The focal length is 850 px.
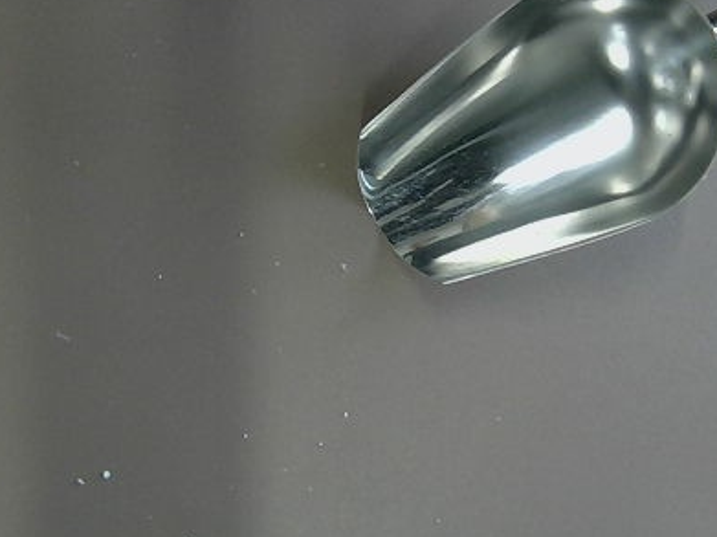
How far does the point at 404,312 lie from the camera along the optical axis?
35.8cm

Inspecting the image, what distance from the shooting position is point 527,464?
0.362m

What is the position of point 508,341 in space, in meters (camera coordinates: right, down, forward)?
(0.064, 0.031, 0.357)

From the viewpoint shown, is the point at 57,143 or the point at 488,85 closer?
the point at 488,85

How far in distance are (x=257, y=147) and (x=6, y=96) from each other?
0.333 feet

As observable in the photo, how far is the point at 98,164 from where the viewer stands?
357 millimetres

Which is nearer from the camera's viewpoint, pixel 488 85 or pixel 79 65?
pixel 488 85

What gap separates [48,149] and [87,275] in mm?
53

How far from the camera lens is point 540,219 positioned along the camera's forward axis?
1.088ft

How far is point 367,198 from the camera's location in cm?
34.5

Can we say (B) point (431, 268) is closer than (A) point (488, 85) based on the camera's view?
No

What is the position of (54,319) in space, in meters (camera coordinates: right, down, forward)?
(-0.124, 0.021, 0.364)

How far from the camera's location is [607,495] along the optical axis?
361mm

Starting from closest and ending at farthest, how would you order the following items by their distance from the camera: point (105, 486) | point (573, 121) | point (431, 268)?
point (573, 121) < point (431, 268) < point (105, 486)

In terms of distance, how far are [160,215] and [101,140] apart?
0.125ft

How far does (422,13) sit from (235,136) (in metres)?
0.092

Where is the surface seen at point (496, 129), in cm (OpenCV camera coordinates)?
(5.3, -5.4, 32.5)

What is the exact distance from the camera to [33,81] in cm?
35.5

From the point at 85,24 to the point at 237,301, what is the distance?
4.99 inches

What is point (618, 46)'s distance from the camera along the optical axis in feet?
1.029

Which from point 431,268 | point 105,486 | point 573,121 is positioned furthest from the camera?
point 105,486

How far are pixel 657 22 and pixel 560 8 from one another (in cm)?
3.7

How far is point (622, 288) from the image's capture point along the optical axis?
35.3 cm
